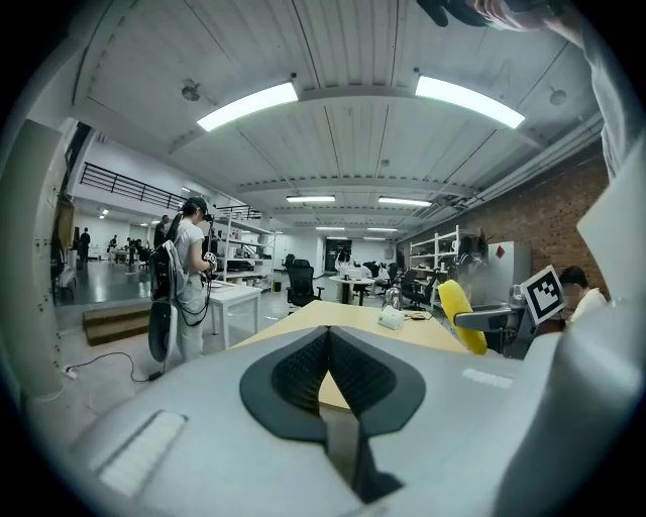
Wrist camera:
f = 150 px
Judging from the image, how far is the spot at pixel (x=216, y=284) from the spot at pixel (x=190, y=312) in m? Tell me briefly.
Around 0.66 m, point to point.
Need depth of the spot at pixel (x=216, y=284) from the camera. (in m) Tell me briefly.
Estimated at 1.50 m.
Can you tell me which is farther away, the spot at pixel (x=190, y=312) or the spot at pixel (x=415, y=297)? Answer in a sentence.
It would be the spot at pixel (x=415, y=297).
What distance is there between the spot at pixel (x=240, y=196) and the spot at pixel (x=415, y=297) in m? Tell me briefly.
4.97 m or so.
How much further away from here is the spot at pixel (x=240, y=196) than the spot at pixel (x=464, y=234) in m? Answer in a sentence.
My estimate is 1.09 m.
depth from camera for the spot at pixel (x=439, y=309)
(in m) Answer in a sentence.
It's about 3.21 m away.
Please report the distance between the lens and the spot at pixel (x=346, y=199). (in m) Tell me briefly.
Roughly 4.13 m.
